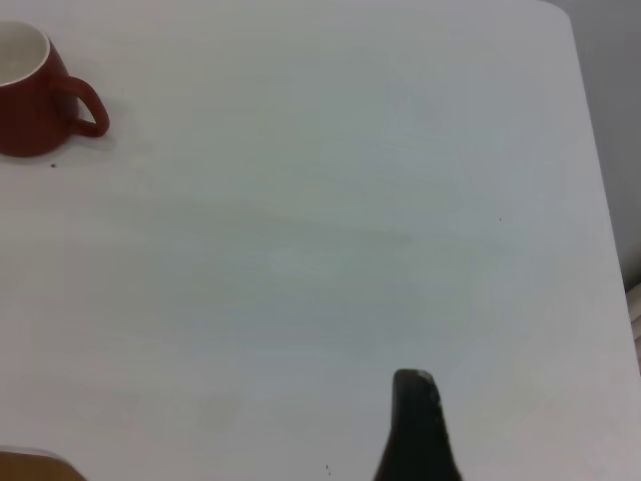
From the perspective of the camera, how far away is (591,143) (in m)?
0.630

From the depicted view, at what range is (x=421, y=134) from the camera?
0.614 metres

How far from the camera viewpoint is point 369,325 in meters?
0.508

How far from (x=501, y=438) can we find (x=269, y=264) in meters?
0.231

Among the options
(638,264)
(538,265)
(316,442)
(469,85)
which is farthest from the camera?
(638,264)

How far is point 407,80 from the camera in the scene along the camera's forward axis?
0.647m

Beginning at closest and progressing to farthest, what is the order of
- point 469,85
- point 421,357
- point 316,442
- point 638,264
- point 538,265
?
point 316,442 < point 421,357 < point 538,265 < point 469,85 < point 638,264

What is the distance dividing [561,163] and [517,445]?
0.949 ft

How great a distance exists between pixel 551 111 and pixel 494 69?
0.252 feet

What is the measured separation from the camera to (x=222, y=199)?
552mm

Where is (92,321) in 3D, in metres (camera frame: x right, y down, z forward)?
(-0.176, 0.060, 0.484)

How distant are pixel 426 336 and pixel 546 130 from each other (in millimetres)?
273

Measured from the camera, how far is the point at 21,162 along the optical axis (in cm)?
55.0

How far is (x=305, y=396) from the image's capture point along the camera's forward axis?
474 millimetres

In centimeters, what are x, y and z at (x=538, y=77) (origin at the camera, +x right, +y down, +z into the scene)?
(24.3, -18.3, 66.9)

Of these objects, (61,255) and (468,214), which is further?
(468,214)

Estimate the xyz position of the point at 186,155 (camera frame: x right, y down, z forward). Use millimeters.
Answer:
(-120, -84, 572)

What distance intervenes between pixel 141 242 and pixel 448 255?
10.61 inches

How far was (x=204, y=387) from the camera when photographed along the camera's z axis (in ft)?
1.538

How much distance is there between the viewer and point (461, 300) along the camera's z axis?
0.528 meters

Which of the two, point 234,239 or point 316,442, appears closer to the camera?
point 316,442

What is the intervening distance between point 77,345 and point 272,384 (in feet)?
0.504

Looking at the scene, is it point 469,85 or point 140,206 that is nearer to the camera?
point 140,206
